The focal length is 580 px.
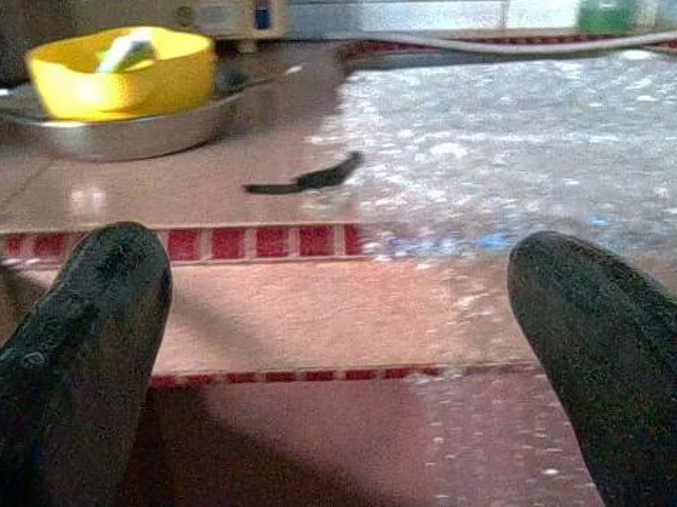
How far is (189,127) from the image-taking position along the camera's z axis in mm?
345

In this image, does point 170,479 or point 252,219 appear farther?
point 170,479

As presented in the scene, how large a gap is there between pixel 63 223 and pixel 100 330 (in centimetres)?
23.0

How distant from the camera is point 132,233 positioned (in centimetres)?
9.2

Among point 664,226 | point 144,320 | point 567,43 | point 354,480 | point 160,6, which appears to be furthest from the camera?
point 567,43

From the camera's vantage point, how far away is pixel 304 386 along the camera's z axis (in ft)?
1.048

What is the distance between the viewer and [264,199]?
0.963 ft

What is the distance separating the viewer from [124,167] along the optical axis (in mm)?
337

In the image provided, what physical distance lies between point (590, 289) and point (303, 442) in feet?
0.960

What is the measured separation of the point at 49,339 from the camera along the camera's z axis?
0.066 meters

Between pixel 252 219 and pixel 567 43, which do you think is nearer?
pixel 252 219

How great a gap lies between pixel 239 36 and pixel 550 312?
0.561 meters

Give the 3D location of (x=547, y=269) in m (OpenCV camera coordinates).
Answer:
(0.033, 0.002, 0.094)

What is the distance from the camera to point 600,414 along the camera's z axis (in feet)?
0.266

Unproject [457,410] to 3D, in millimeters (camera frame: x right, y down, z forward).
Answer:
(56, 74, 276)

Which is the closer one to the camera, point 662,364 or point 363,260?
point 662,364

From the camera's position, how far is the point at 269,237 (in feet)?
0.864

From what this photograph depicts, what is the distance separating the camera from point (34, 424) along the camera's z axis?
0.057 metres

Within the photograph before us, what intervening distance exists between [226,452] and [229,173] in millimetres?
170

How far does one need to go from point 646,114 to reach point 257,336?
22.8 cm

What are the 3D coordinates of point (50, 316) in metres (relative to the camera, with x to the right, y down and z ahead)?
(-0.035, 0.008, 0.070)

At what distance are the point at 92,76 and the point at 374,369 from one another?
0.208 metres

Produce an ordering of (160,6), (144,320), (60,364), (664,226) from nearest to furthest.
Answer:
(60,364)
(144,320)
(664,226)
(160,6)
